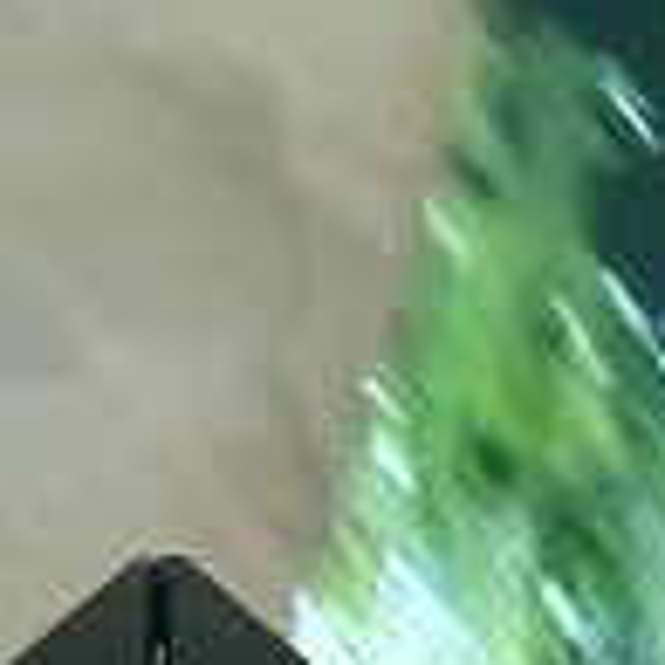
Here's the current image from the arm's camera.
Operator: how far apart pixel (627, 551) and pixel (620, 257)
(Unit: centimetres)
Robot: 6.8 cm
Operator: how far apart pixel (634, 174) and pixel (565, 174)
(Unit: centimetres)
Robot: 1.5 cm
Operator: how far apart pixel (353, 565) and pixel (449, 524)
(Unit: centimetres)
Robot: 2.4 cm
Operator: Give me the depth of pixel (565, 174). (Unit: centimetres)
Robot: 39.4 cm
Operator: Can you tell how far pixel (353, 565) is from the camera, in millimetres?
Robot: 391 mm
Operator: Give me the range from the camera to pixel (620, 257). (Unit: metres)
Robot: 0.392 m
